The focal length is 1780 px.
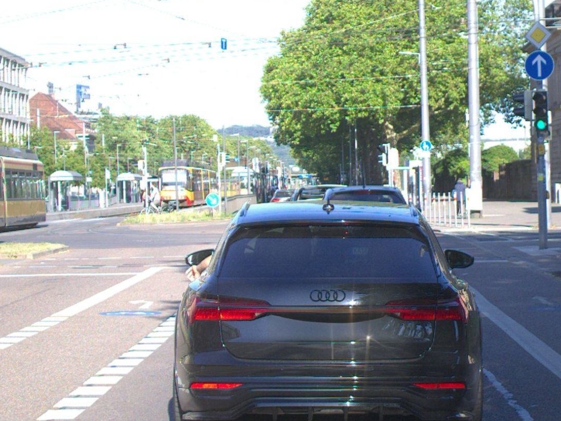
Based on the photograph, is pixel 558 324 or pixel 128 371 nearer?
pixel 128 371

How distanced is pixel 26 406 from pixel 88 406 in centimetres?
42

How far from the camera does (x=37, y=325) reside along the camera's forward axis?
1903 centimetres

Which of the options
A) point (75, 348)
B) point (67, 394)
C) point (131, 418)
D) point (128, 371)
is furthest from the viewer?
point (75, 348)

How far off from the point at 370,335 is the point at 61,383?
4.56 m

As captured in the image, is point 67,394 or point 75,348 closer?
point 67,394

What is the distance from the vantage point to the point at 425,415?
9716mm

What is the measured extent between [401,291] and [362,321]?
0.98 feet

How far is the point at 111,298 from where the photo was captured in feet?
76.8

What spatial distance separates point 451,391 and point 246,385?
113 centimetres

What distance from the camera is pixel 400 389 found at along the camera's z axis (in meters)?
9.73

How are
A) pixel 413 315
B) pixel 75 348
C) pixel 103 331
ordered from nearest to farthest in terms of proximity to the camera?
pixel 413 315, pixel 75 348, pixel 103 331

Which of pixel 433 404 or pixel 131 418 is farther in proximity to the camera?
pixel 131 418

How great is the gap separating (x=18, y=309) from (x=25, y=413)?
9.43m

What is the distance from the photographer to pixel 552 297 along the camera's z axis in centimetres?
2290

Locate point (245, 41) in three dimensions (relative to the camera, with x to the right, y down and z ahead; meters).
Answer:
(-0.97, -4.67, 49.80)

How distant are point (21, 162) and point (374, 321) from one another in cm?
6199

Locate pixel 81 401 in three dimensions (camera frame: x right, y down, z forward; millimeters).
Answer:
(-1392, 1334, 12554)

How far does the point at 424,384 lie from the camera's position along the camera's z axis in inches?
382

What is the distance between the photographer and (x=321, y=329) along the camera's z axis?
9818 mm

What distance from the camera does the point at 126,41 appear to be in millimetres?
46913

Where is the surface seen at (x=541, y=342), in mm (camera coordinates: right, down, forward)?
(2486, 1242, 16928)

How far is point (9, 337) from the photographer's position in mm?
17540
